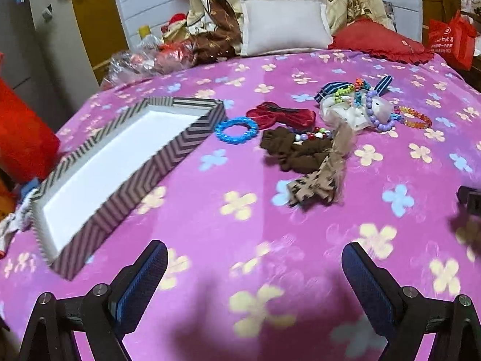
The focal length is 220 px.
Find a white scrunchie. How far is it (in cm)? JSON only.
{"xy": [348, 113], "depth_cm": 28.2}
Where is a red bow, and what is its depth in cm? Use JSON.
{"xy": [286, 115], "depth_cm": 31.0}
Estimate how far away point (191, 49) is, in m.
0.86
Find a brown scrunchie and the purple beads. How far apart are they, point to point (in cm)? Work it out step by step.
Brown scrunchie: pixel (293, 151), depth ≈ 24.4 cm
Purple beads: pixel (379, 118), depth ≈ 27.0 cm
Gap in the image plane ≈ 14.3 cm
Depth gap = 27.0 - 24.4 = 2.6 cm
Straight-line distance = √(gap in the image plane² + depth gap²) = √(14.3² + 2.6²) = 14.5 cm
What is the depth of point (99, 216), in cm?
19.8
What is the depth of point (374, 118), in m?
0.27
